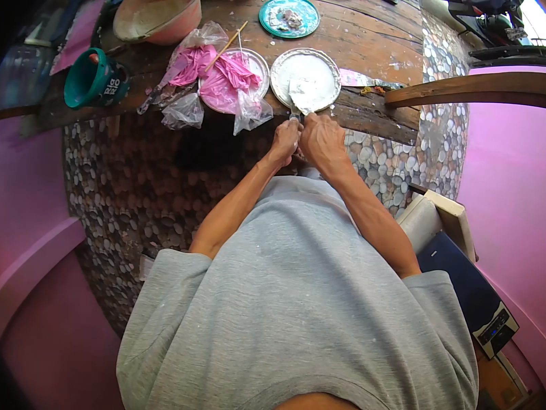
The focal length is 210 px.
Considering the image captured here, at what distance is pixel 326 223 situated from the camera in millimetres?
304

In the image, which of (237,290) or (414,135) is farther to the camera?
(414,135)

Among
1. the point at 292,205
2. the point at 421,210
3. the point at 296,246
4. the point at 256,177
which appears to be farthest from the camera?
the point at 421,210

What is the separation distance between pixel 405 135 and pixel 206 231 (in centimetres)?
59.1

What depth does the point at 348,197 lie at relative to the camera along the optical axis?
0.300 metres

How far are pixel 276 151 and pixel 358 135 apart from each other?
1.031 meters

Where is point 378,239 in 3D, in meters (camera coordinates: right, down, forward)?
(0.160, 0.053, 0.290)

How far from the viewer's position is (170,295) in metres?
0.198

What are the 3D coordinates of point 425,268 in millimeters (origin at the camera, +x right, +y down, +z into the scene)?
(810, 341, 870)

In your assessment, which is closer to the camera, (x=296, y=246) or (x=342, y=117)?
(x=296, y=246)

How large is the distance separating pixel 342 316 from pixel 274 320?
0.239 feet

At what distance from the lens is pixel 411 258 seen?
10.69 inches

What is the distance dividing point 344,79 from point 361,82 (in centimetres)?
5.1

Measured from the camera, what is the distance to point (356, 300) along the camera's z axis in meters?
0.187

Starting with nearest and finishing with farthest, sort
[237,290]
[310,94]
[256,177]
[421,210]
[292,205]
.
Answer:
[237,290] → [292,205] → [256,177] → [310,94] → [421,210]

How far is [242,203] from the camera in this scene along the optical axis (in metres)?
0.368

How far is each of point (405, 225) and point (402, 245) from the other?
90.5 cm

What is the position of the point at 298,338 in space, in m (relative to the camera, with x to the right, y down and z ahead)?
(0.022, 0.122, 0.164)

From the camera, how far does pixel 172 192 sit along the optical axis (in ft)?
4.232

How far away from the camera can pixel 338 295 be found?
209mm

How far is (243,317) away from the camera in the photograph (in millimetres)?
187

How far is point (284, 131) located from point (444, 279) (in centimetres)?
39.0

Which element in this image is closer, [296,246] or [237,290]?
[237,290]
